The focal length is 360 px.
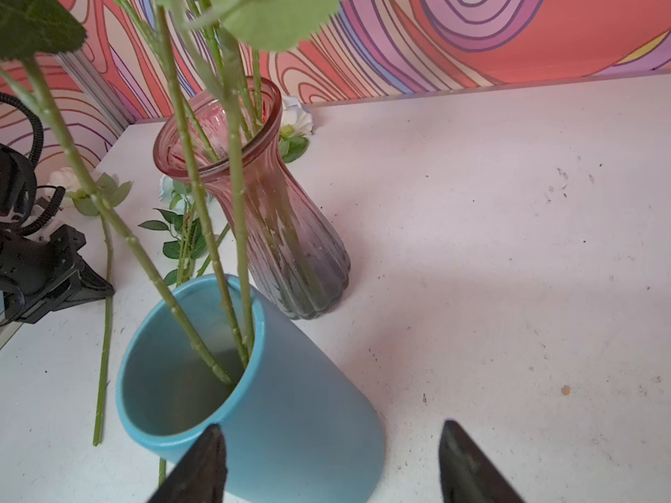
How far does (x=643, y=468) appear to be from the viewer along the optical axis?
10.28 inches

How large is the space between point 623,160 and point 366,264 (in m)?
0.301

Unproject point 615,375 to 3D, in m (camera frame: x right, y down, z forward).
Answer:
(0.221, 0.091, 0.294)

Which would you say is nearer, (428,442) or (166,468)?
(428,442)

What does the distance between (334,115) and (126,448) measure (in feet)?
1.659

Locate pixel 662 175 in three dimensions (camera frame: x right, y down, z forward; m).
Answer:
(0.336, -0.074, 0.375)

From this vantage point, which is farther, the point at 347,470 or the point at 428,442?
the point at 428,442

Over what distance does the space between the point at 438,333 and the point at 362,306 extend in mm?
82

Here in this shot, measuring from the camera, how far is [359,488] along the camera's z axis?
267mm

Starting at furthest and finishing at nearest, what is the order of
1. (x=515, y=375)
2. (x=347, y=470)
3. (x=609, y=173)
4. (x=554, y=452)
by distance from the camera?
(x=609, y=173)
(x=515, y=375)
(x=554, y=452)
(x=347, y=470)

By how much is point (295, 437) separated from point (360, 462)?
3.97 inches

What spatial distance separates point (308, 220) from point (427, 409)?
0.612 ft

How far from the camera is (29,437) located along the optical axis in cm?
41.6

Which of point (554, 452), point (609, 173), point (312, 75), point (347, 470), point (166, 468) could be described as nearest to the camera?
point (347, 470)

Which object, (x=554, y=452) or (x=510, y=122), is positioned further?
(x=510, y=122)

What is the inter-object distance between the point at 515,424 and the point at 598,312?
0.395 ft

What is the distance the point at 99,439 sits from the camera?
1.278 feet

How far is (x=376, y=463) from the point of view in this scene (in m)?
0.287

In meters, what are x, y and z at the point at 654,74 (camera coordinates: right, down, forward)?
(0.417, -0.217, 0.471)

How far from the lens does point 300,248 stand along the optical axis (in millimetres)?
333

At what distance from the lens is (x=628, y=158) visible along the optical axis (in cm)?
39.6

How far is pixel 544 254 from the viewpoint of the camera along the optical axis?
36.3 cm

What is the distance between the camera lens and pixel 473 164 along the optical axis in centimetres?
45.3
